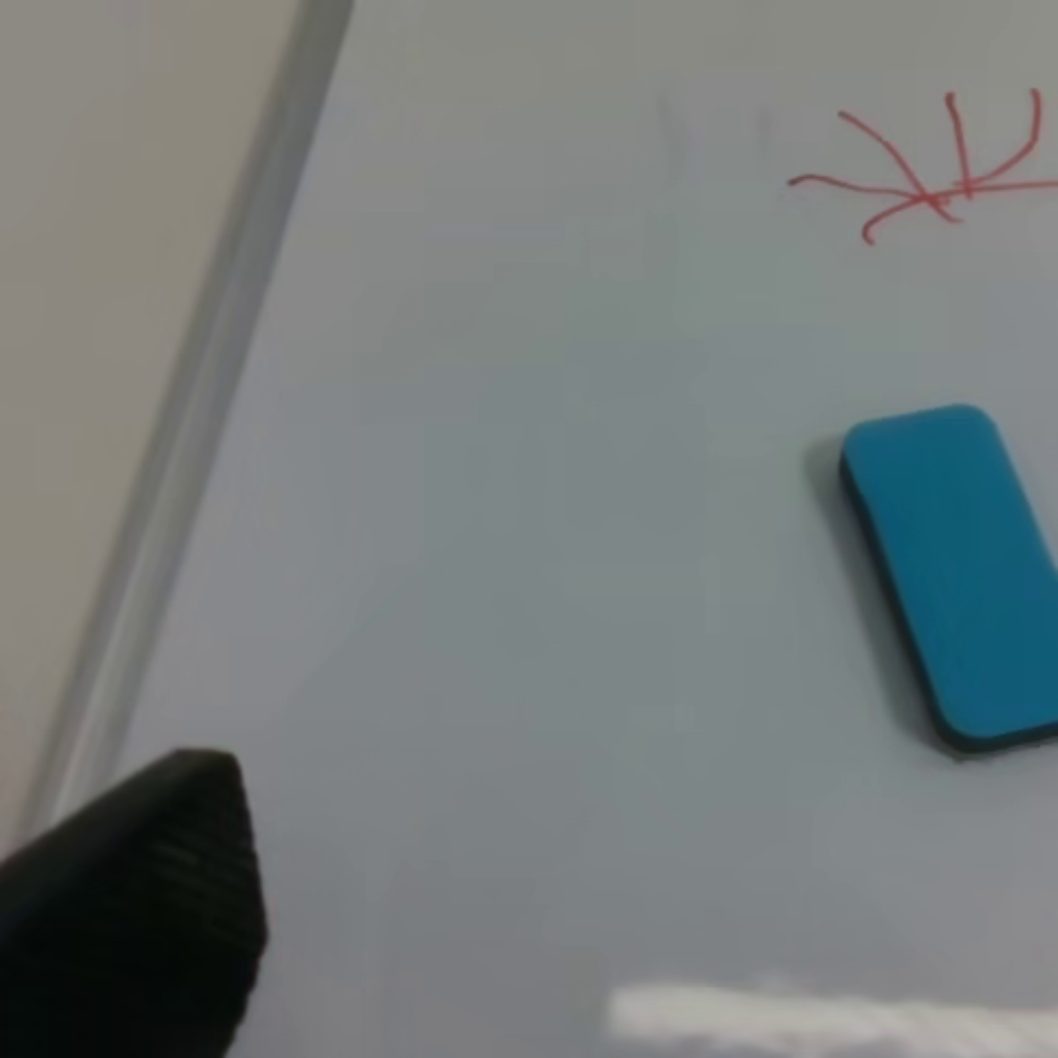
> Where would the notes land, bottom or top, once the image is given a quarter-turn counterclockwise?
top
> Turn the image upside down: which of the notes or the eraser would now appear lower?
the notes
